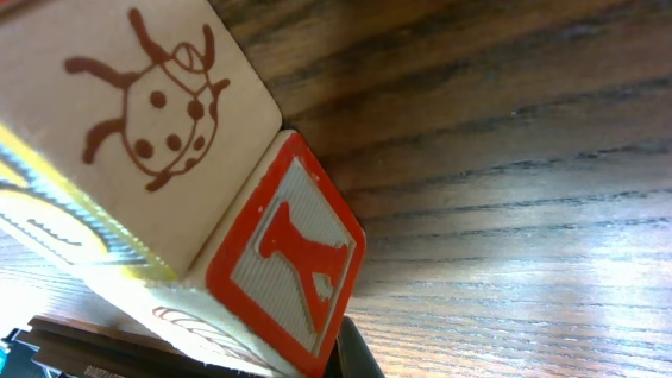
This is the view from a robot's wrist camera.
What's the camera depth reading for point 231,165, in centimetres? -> approximately 5.4 cm
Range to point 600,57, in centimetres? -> approximately 4.3 cm
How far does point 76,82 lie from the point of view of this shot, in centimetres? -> approximately 3.9 cm
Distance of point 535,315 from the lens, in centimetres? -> approximately 8.0 cm
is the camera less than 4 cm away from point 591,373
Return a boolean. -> false
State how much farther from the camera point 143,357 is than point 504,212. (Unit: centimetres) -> approximately 17.0 cm
